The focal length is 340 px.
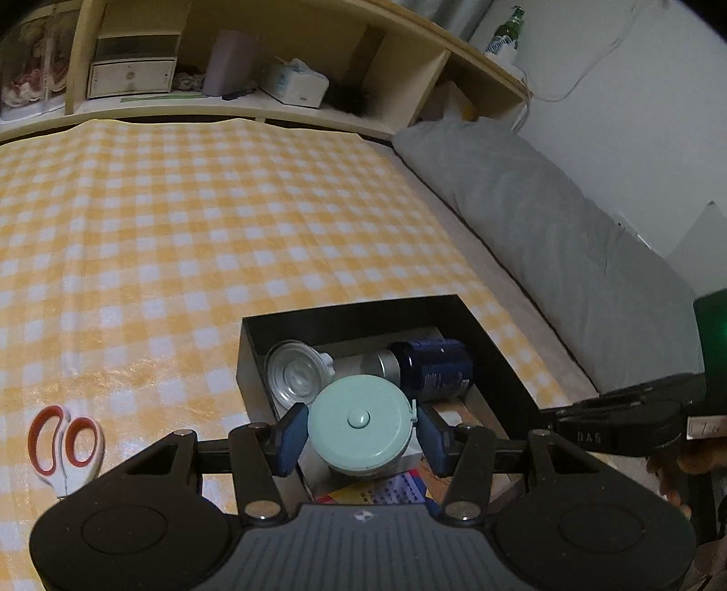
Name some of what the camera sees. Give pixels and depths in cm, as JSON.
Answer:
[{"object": "round mint-green tape measure", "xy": [361, 418], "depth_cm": 13.1}, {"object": "box", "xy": [345, 314], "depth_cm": 24.9}]

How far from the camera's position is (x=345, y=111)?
0.679m

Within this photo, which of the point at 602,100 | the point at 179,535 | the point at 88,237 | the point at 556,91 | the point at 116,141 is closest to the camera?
the point at 179,535

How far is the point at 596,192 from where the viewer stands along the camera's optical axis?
65.4 centimetres

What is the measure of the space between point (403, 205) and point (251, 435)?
0.490 m

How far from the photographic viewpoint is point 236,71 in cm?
47.5

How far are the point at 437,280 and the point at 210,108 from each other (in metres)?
0.474

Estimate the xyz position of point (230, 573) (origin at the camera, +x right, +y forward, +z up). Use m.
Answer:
(-0.021, 0.042, -0.039)

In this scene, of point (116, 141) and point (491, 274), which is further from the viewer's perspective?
point (491, 274)

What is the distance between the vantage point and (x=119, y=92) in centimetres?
37.3

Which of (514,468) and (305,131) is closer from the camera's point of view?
(514,468)

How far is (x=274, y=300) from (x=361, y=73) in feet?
2.603

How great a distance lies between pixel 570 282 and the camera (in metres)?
0.457

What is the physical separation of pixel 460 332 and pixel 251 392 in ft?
0.630

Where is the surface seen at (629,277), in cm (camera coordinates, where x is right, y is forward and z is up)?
(49.9, 48.3, 10.0)

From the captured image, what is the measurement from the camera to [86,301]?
0.213 metres

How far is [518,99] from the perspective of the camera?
28.68 inches

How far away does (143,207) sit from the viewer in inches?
11.63
